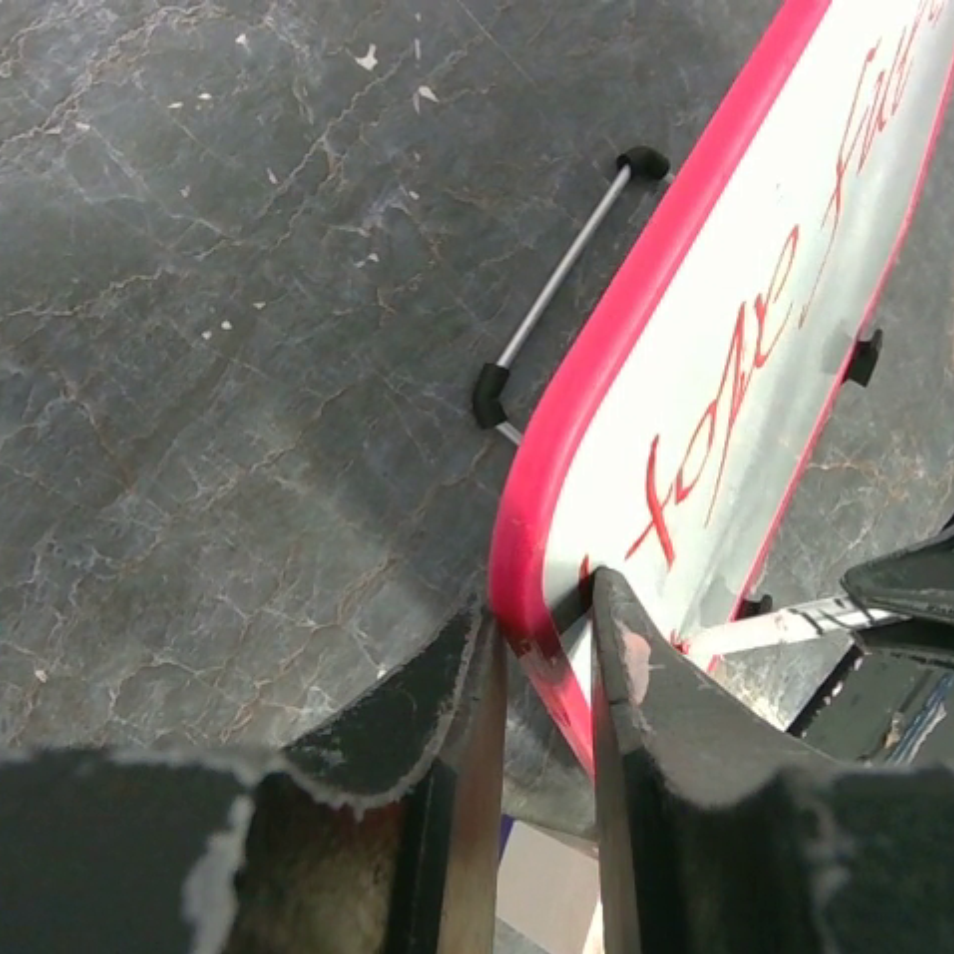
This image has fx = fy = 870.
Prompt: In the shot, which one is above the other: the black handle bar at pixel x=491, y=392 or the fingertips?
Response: the black handle bar at pixel x=491, y=392

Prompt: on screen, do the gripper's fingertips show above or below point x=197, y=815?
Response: above

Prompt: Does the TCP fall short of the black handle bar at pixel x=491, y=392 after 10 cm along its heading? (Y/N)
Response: Y

